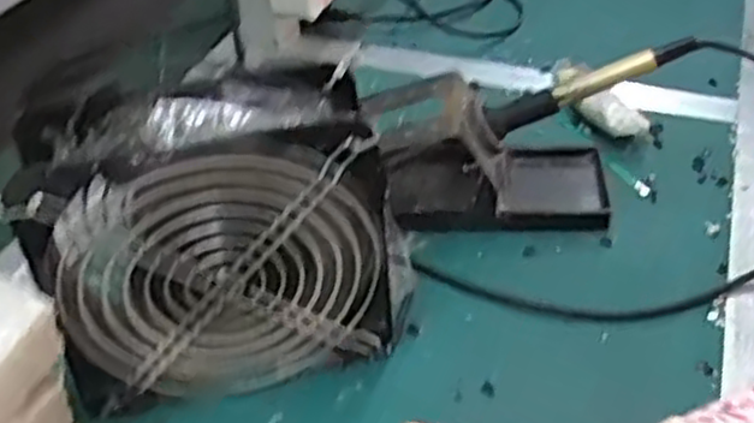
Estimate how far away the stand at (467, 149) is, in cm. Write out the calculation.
Endpoints: (381, 154), (598, 151)
Actual size ≈ 13.1 cm
Apparent size = sqrt((598 - 381)^2 + (154 - 151)^2) = 217 px
Focal length ≈ 870 px
Depth = focal length * actual size / apparent size = 870 * 13.1 / 217 = 52.5 cm
